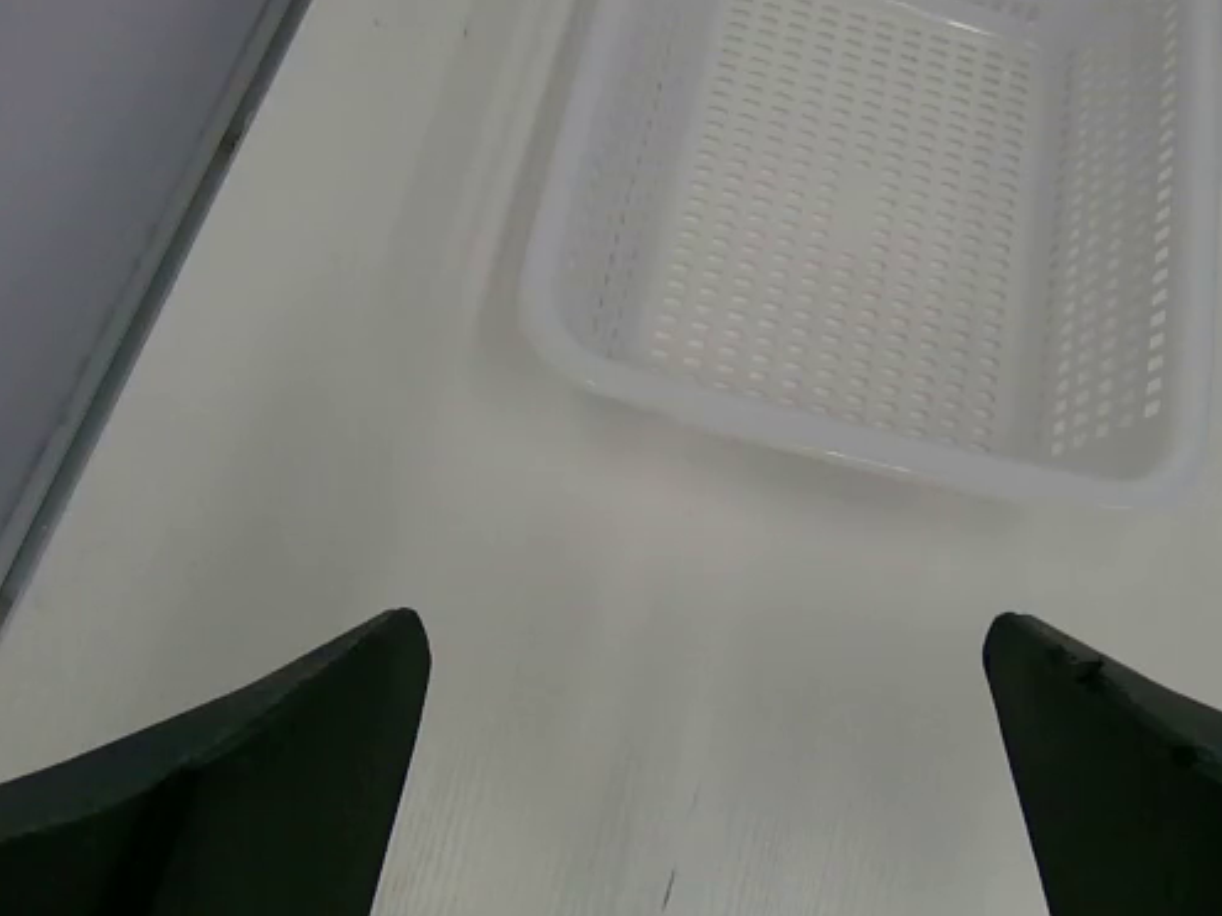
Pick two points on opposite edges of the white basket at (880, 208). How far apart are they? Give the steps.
True size ~ 27.4 cm
Edge pixels: (544, 204), (1216, 210)
Size in pixels = sqrt((1216 - 544)**2 + (210 - 204)**2) = 672 px
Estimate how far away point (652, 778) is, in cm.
39.8
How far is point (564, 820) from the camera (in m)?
0.39
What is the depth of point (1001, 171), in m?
0.51
